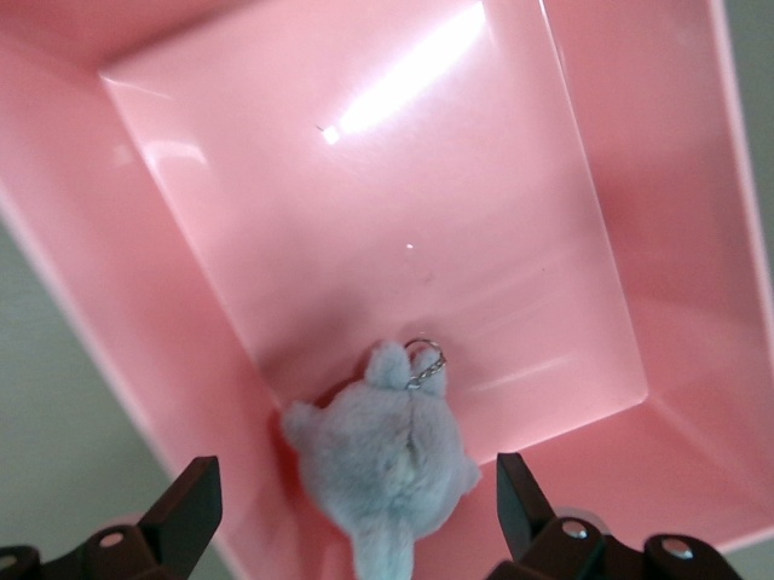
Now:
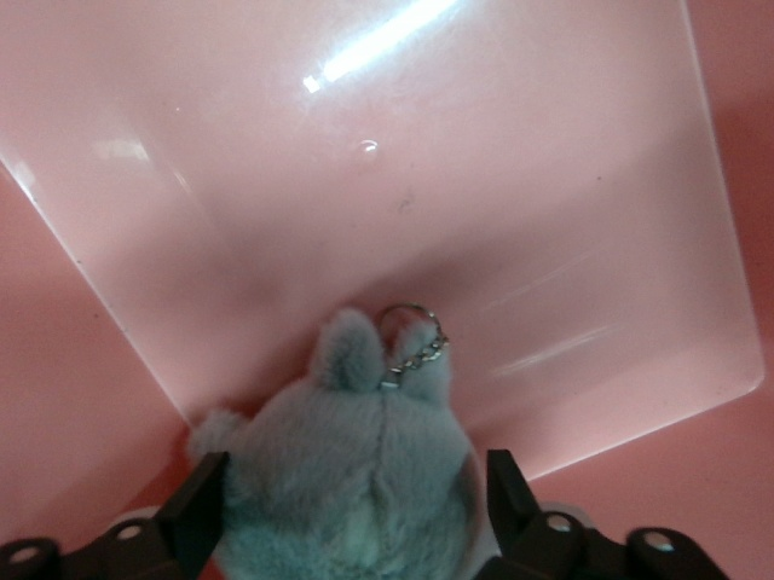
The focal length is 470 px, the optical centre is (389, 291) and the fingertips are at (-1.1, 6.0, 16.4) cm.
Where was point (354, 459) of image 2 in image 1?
[399, 426]
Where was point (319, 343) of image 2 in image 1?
[373, 361]
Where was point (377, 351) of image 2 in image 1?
[407, 366]
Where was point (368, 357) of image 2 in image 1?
[402, 370]
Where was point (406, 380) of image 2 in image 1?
[423, 383]
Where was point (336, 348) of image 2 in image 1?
[385, 364]
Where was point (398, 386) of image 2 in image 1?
[418, 387]
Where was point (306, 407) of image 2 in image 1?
[368, 398]
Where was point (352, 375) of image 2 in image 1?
[393, 380]
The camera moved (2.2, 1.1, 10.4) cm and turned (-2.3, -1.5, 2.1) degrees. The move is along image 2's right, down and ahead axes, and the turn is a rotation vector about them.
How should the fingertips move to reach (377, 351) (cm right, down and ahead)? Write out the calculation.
Same point in image 1: (407, 366)
Lens distortion: small
Without the rotation = (407, 366) rotated by (2.3, 1.5, -2.1) degrees = (422, 346)
Disparity in x = 422 - 377 = 45 px
Pixels from centre = 422 - 389 = 33 px
Depth = (focal length · move right - pixels from centre · move ahead) / disparity = (470 · 2.2 - 33 · 10.4) / 45 = (1034 - 343.2) / 45 = 690.8 / 45 = 15.4 cm
Right of the camera = (x - centre x) · depth / focal length = (377 - 389) · 15.4 / 470 = -0.4 cm
Down from the camera = (y - centre y) · depth / focal length = (351 - 291) · 15.4 / 470 = 2.0 cm
From the fingertips = (right, down, depth) - fingertips = (-0.4, 2.0, 15.4) - (-1.1, 6.0, 16.4) = (0.7, -4.0, -1.0) cm
If I closed now, would that point be between the fingertips? no
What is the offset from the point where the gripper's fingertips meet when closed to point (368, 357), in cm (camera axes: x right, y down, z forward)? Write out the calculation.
Same point in image 1: (402, 370)
Lens distortion: small
Without the rotation = (402, 370) rotated by (2.3, 1.5, -2.1) degrees = (417, 350)
Disparity in x = 417 - 368 = 49 px
Pixels from centre = 417 - 389 = 28 px
Depth = (focal length · move right - pixels from centre · move ahead) / disparity = (470 · 2.2 - 28 · 10.4) / 49 = (1034 - 291.2) / 49 = 742.8 / 49 = 15.2 cm
Right of the camera = (x - centre x) · depth / focal length = (368 - 389) · 15.2 / 470 = -0.7 cm
Down from the camera = (y - centre y) · depth / focal length = (357 - 291) · 15.2 / 470 = 2.1 cm
From the fingertips = (right, down, depth) - fingertips = (-0.7, 2.1, 15.2) - (-1.1, 6.0, 16.4) = (0.4, -3.9, -1.2) cm
If I closed now, would that point be between the fingertips? no
